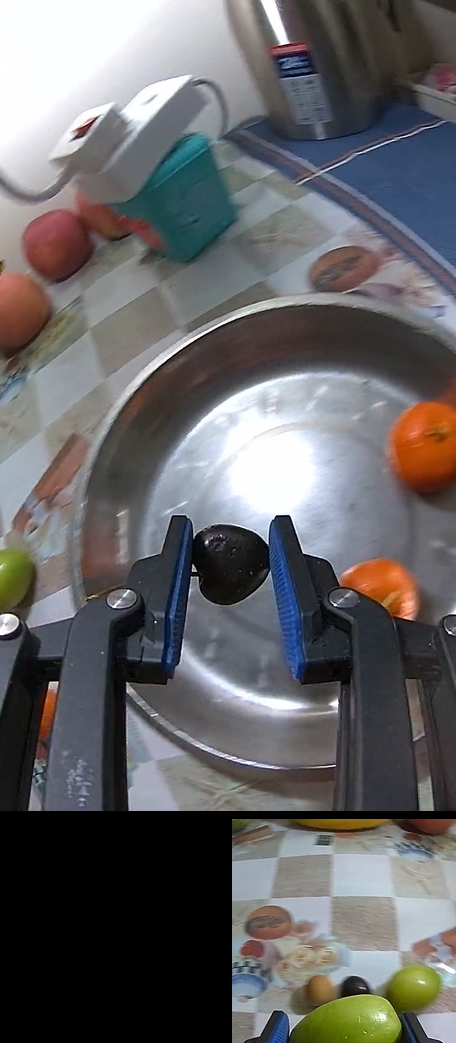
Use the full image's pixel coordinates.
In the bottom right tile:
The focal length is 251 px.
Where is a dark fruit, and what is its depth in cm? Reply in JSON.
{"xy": [355, 986], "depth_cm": 20.5}
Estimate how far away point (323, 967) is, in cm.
23.2
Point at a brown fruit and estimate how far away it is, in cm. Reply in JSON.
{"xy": [318, 988], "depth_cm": 20.2}
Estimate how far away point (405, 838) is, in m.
0.300
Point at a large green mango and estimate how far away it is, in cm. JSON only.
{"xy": [344, 1039], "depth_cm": 9.3}
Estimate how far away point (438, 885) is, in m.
0.267
